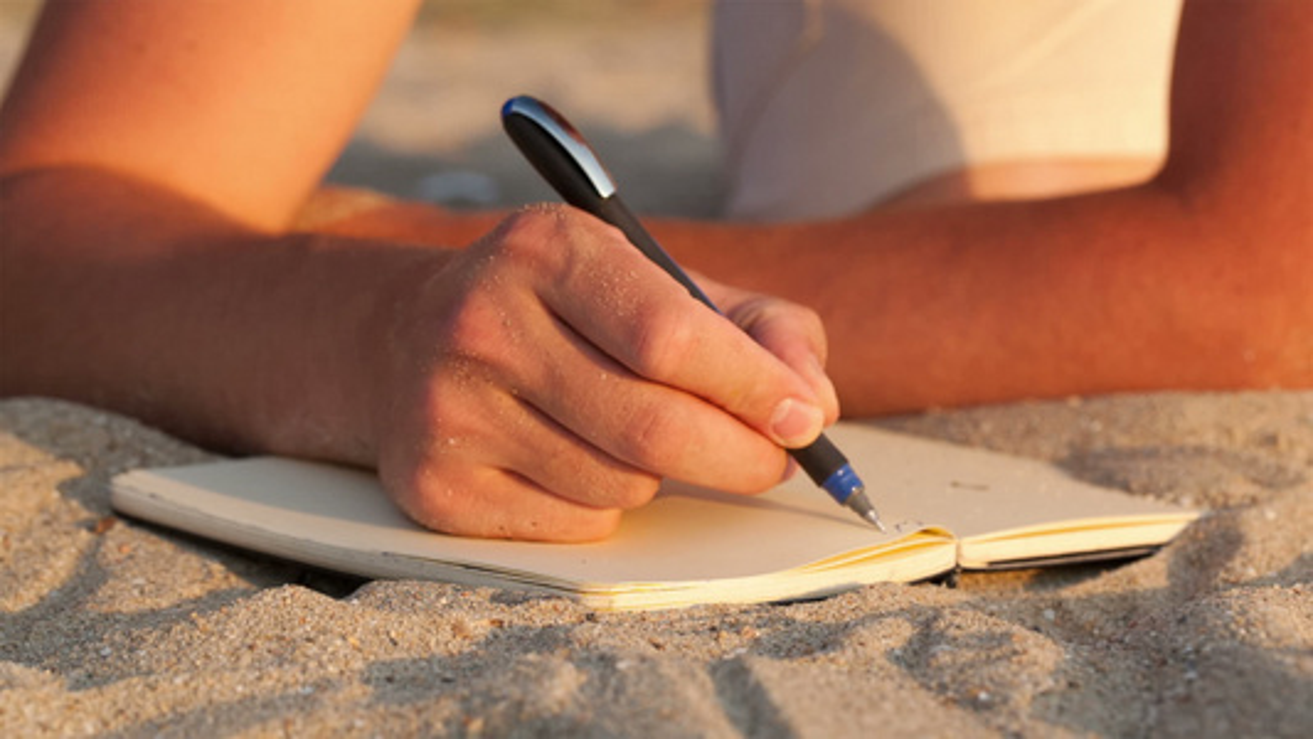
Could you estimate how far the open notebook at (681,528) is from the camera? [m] 0.562 meters
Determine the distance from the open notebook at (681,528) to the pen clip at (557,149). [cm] 9.4 centimeters
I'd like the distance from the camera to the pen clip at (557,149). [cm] 55.9 centimeters
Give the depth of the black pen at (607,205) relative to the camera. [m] 0.560 meters
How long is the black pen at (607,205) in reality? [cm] 13.3 centimeters
